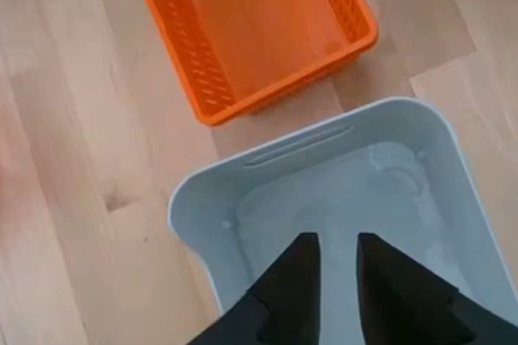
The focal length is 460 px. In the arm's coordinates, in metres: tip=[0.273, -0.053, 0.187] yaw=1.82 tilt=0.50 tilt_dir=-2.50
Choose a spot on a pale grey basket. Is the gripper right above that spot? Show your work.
Pale grey basket: pixel (343, 208)
Spot straight below the gripper: (378, 238)
Error right in the image ≈ -0.021 m
Error up in the image ≈ 0.019 m
Image right, in the arm's axes = (cos(yaw), sin(yaw)) = (cos(1.82), sin(1.82)) = (-0.247, 0.969)
Image up, in the arm's axes = (-sin(yaw), cos(yaw)) = (-0.969, -0.247)
Move = error right × image right + error up × image up = -0.021 × (-0.247, 0.969) + 0.019 × (-0.969, -0.247) = (-0.013, -0.025) m
New position = tip + move = (0.273, -0.053) + (-0.013, -0.025) = (0.260, -0.078) m
Distance to move = √((-0.013)² + (-0.025)²) = 0.028 m
Lined up (within 0.02 m)? 0.028 ≥ 0.02, so no
